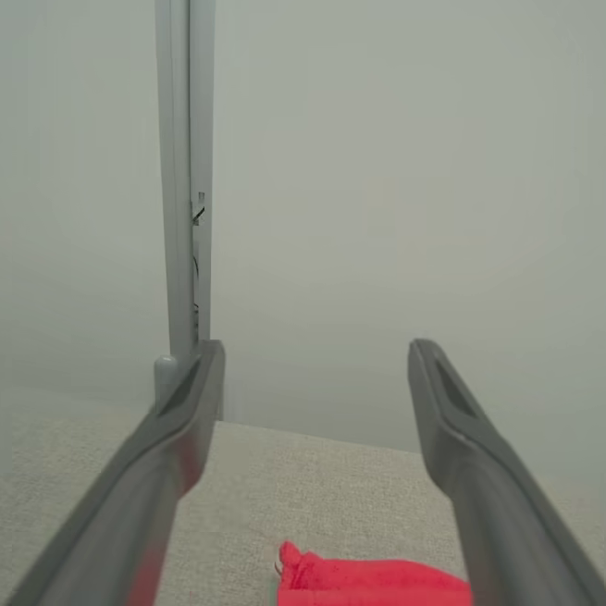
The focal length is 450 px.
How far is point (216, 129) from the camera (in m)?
0.58
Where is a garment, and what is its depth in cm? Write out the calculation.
Position in the image: (364, 578)
Edge pixels: (281, 573), (448, 573)
Apparent span = 448 - 281 = 167 px
True span: about 8.3 cm
Distance = focal length * true span / apparent span = 450 * 8.3 / 167 = 22.4 cm
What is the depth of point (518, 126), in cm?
52.6
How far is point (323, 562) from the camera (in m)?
0.23
